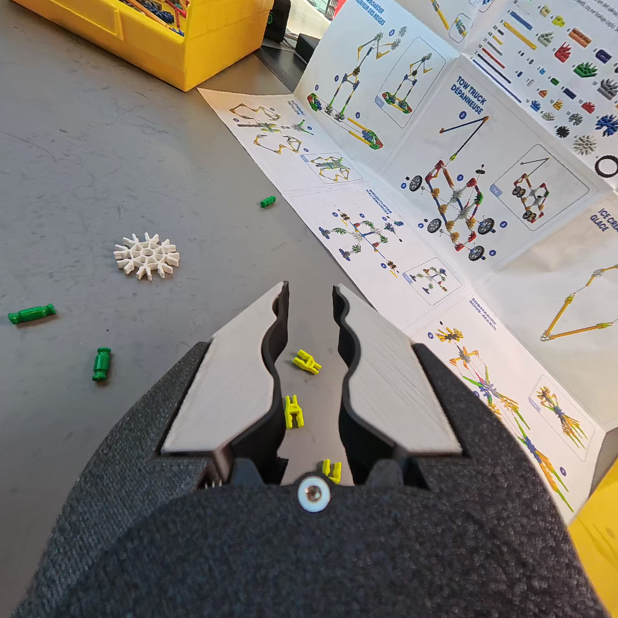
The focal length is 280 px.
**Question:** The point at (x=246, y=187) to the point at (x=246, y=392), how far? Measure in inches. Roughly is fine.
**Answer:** 10 in

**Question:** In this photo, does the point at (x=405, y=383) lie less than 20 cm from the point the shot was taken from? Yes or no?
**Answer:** yes

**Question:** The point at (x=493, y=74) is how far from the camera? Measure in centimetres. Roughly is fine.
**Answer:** 26 cm

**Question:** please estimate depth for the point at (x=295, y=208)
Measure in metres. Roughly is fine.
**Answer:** 0.29 m

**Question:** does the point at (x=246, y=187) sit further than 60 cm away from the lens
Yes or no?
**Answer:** no

